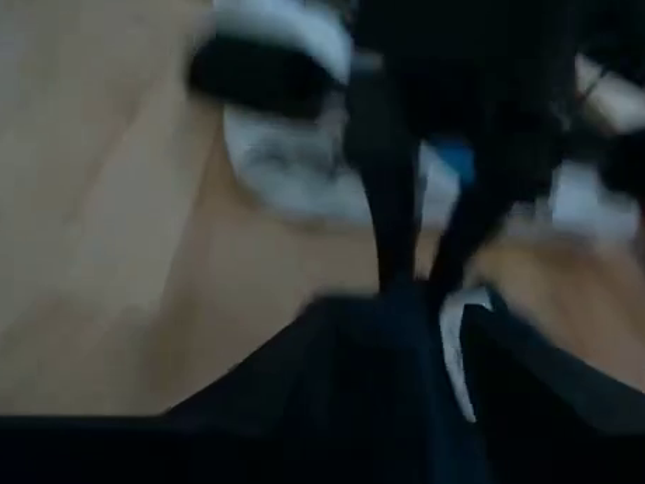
Prompt: From the camera, how far is the spot at pixel [39, 389]? Answer in a sentence.
Response: The depth is 0.155 m.

Prompt: The spot at pixel [75, 222] from the spot at pixel [126, 264], distance? Answer in a sentence.
Response: They're about 0.030 m apart.

Prompt: Estimate how far from the lens the spot at pixel [126, 264] is. Tell me briefly.
Response: 0.202 m, roughly.

Prompt: From the spot at pixel [268, 72], how far is the spot at pixel [27, 239]? Tell me briefly.
Response: Roughly 0.123 m in a straight line.

Prompt: Which is nearer in depth, the spot at pixel [268, 72] or the spot at pixel [75, 222]? Tell me briefly.
Response: the spot at pixel [268, 72]

Prompt: Are the camera and the spot at pixel [487, 111] separated by more than 0.2 m?
Response: no

Prompt: How far is the spot at pixel [27, 239] beyond the spot at pixel [226, 98] as seen from the camera? Tell me briefly.
Response: Estimated 0.038 m.

Prompt: What is the direct line distance between the spot at pixel [226, 98] and the spot at pixel [39, 389]? Tell me briefly.
Response: 0.113 m or so.

